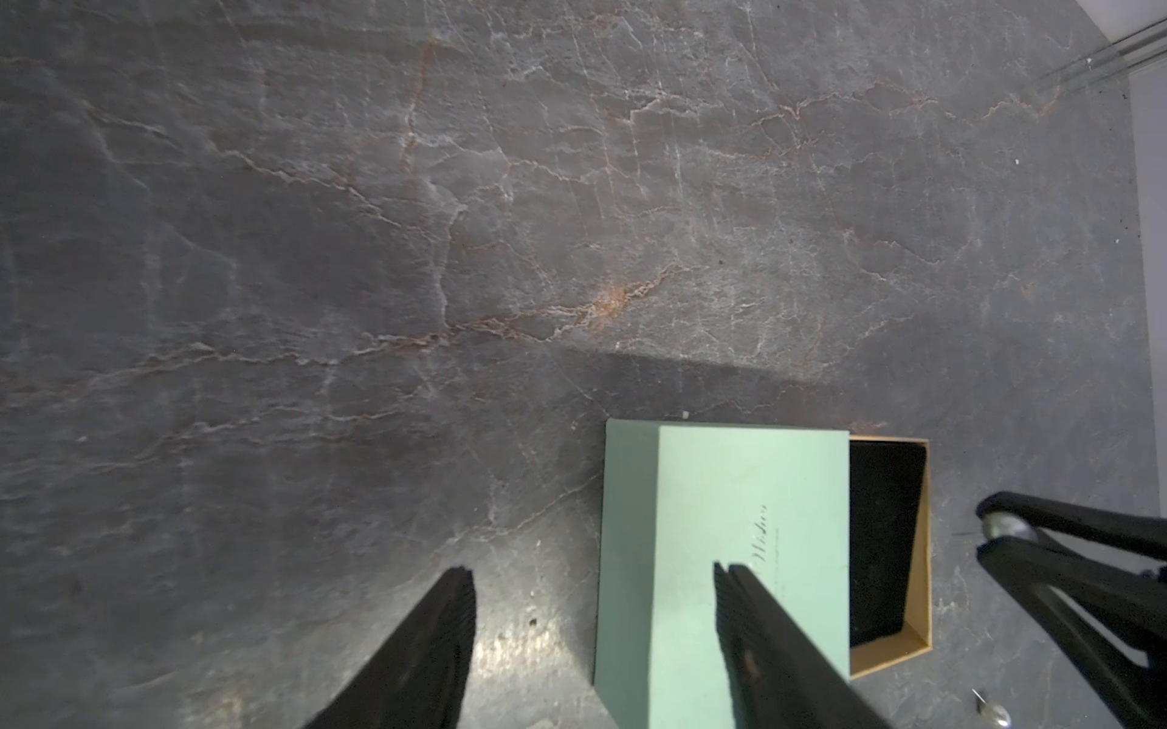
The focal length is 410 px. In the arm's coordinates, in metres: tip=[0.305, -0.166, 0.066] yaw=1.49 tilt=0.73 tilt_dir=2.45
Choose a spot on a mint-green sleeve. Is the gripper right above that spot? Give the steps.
Mint-green sleeve: at (746, 537)
Spot straight below the gripper: (520, 532)
Error right in the image ≈ 0.066 m
Error up in the image ≈ -0.001 m
Image right, in the arm's axes = (cos(yaw), sin(yaw)) = (cos(1.49), sin(1.49)) = (0.081, 0.997)
Image up, in the arm's axes = (-sin(yaw), cos(yaw)) = (-0.997, 0.081)
Move = error right × image right + error up × image up = 0.066 × (0.081, 0.997) + (-0.001) × (-0.997, 0.081) = (0.006, 0.066) m
Goal = tip + move = (0.305, -0.166) + (0.006, 0.066) = (0.311, -0.100) m
Distance to move = √(0.006² + 0.066²) = 0.066 m
Lined up (within 0.02 m)? 0.066 ≥ 0.02, so no
